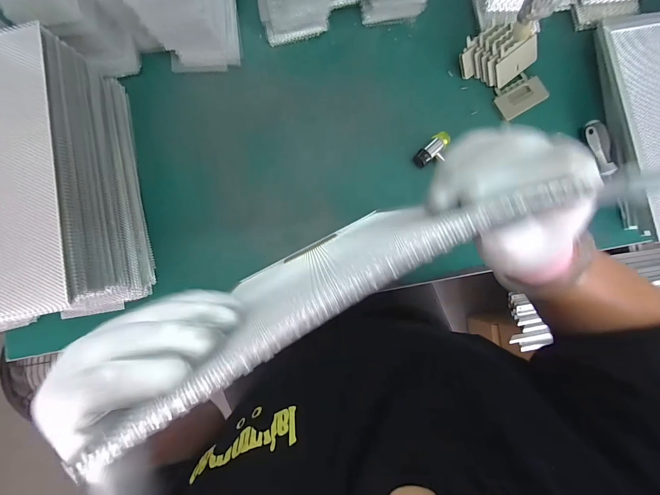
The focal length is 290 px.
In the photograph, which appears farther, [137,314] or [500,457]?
[500,457]

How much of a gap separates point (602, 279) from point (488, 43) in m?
0.395

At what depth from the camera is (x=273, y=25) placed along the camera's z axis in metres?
0.464

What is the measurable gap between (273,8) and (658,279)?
0.990 m

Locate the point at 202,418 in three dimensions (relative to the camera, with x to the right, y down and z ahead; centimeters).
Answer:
(-15.3, 20.5, 35.2)

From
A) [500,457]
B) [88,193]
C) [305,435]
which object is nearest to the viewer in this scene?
[500,457]

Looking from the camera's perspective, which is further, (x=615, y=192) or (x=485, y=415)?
(x=615, y=192)

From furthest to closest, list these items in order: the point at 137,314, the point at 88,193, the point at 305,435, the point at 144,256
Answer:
1. the point at 144,256
2. the point at 88,193
3. the point at 305,435
4. the point at 137,314

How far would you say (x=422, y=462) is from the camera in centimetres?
21.0

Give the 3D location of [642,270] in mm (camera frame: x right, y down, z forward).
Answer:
(746, 57, 700)

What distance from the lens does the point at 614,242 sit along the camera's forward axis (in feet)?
1.584

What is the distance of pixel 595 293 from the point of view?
27.0 centimetres

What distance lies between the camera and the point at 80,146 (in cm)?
37.7

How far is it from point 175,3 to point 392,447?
56.3 centimetres

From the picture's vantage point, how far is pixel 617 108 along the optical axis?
45.3cm

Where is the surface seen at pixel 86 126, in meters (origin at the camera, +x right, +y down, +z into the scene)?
(-0.329, -0.163, 0.397)

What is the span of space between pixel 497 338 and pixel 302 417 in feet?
3.111

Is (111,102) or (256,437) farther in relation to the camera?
(111,102)

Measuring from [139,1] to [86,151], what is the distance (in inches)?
8.19

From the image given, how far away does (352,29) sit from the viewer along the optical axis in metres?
0.494

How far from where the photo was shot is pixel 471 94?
48.4cm

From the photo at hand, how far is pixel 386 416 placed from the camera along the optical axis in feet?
0.787

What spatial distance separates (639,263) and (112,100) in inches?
44.24
